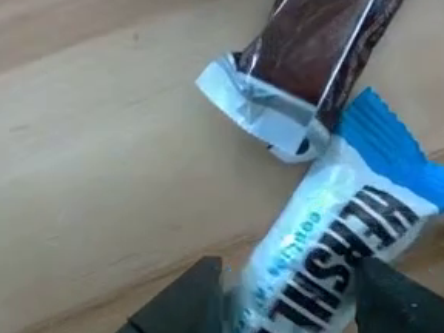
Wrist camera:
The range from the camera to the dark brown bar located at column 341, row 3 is 4.1 inches.
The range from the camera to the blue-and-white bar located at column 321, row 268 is 4.0 inches.
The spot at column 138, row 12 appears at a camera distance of 4.7 inches.
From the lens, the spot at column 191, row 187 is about 4.6 inches away.
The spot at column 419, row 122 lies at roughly 4.6 inches from the camera.
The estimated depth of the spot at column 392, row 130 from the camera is 4.2 inches.
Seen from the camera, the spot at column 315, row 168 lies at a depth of 4.2 inches.
